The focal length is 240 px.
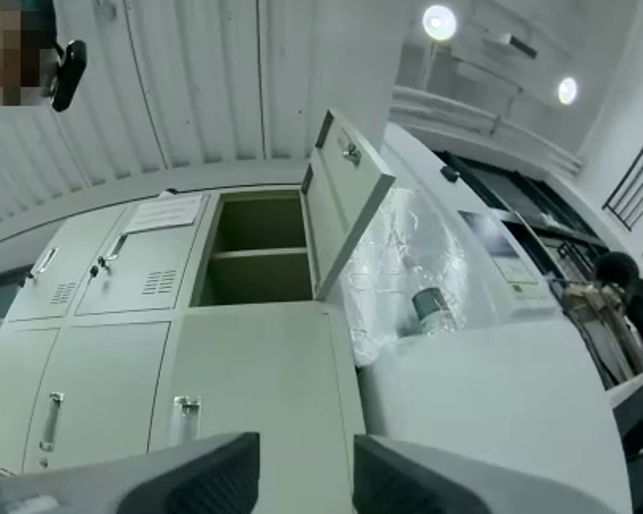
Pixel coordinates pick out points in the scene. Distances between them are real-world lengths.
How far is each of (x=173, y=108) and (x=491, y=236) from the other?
227.0cm

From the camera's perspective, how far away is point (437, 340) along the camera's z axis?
1.109 ft

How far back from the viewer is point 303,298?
0.70m

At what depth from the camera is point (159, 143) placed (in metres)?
1.48

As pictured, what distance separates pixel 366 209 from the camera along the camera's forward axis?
31.9cm

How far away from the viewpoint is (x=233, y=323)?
0.39m

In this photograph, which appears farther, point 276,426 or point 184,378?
point 184,378

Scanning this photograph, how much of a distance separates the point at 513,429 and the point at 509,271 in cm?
134.3

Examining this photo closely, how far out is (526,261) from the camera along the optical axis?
137.7 cm

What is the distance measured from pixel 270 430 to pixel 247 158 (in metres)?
1.80

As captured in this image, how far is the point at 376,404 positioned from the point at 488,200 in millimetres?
3179

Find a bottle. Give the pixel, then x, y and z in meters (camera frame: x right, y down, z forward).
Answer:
(429, 306), at (0.218, 0.091, 0.452)

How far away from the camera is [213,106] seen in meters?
1.42

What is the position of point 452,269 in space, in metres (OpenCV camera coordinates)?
(0.336, 0.022, 0.586)

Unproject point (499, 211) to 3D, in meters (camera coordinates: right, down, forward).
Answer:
(1.929, -0.580, 2.365)

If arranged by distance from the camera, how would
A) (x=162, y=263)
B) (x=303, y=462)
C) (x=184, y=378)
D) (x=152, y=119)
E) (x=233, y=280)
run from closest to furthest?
(x=303, y=462) → (x=184, y=378) → (x=162, y=263) → (x=233, y=280) → (x=152, y=119)

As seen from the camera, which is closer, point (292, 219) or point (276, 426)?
point (276, 426)

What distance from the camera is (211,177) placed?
1592mm
